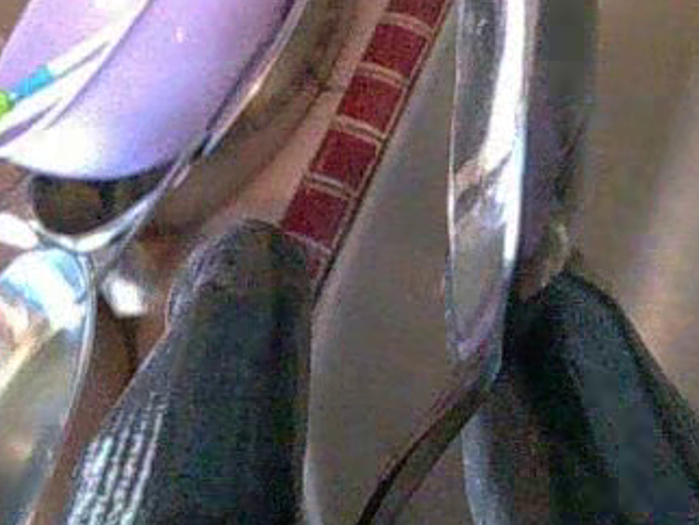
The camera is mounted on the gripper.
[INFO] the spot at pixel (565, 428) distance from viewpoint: 0.07 meters
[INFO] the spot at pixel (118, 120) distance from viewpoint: 0.26 meters
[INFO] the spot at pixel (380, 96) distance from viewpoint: 0.27 meters
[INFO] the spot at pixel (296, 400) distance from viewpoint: 0.07 meters
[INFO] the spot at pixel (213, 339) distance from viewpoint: 0.07 meters
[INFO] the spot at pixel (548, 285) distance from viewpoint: 0.08 meters
